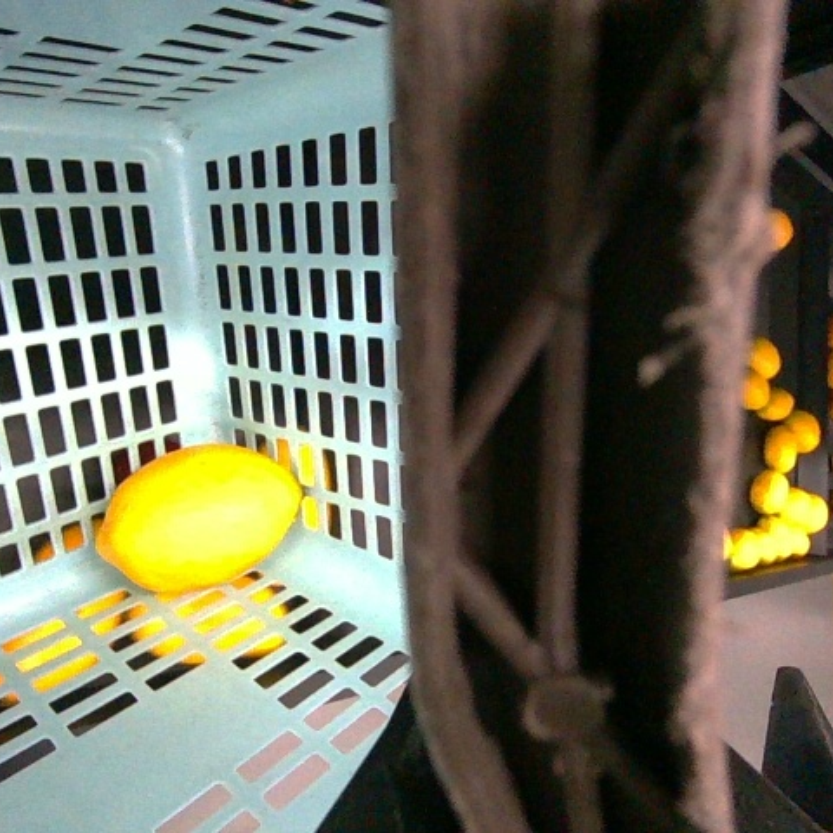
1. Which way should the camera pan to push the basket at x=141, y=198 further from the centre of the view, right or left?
right
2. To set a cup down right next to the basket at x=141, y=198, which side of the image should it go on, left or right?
left
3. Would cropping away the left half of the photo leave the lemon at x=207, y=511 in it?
no
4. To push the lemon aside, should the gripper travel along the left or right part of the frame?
left
